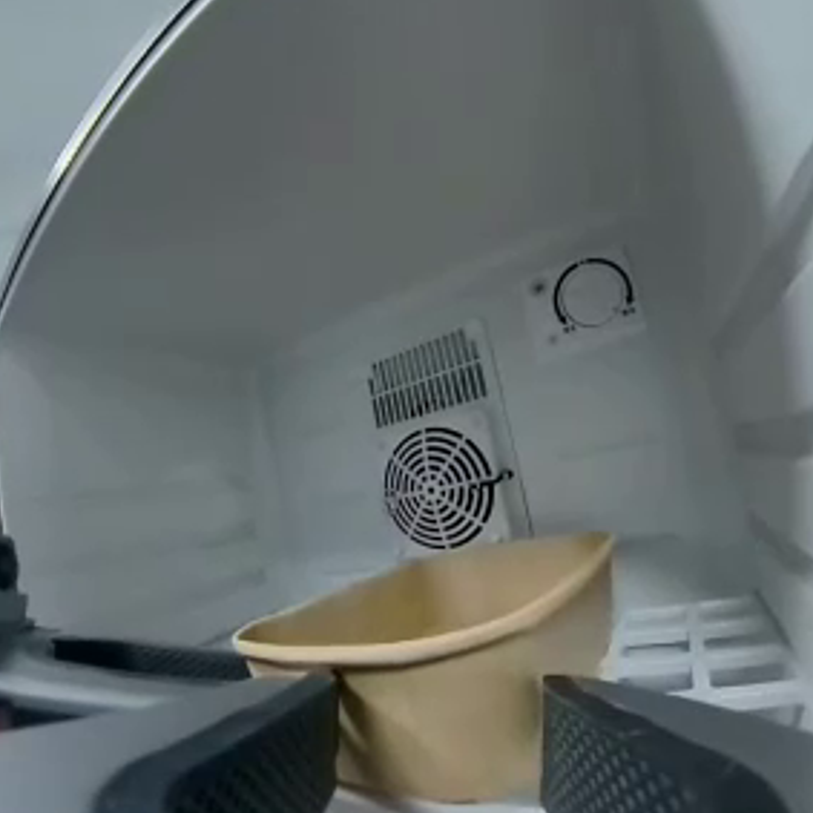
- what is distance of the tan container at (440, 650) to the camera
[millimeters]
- 94 millimeters
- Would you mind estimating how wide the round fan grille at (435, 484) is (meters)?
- 0.081 meters
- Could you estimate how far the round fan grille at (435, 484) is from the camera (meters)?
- 0.275 meters
